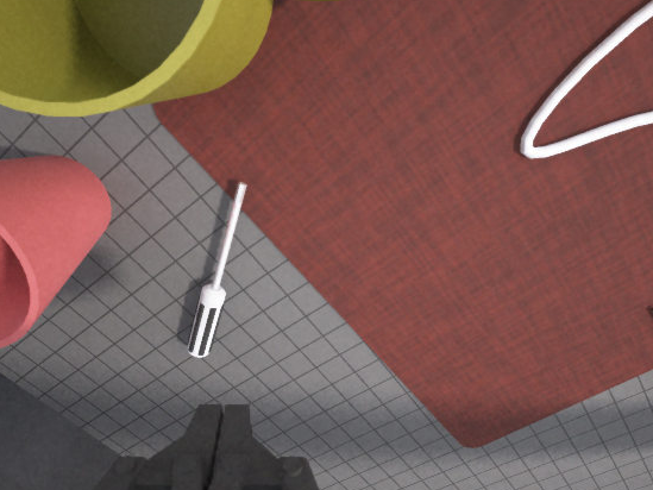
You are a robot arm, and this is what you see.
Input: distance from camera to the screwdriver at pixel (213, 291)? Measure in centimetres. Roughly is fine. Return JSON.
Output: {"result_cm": 21}
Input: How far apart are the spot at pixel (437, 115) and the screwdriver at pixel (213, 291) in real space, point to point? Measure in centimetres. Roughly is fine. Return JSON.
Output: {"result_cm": 15}
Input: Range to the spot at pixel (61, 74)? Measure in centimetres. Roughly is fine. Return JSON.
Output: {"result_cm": 12}
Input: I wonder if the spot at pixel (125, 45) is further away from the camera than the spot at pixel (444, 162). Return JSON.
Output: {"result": false}
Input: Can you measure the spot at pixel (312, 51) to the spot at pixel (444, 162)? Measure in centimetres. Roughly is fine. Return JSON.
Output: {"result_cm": 8}
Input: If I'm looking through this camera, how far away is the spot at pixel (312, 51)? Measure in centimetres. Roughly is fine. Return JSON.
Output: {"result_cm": 18}
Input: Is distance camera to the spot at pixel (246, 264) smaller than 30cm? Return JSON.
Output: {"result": true}
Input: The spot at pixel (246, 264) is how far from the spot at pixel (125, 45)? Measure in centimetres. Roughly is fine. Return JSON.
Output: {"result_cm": 12}
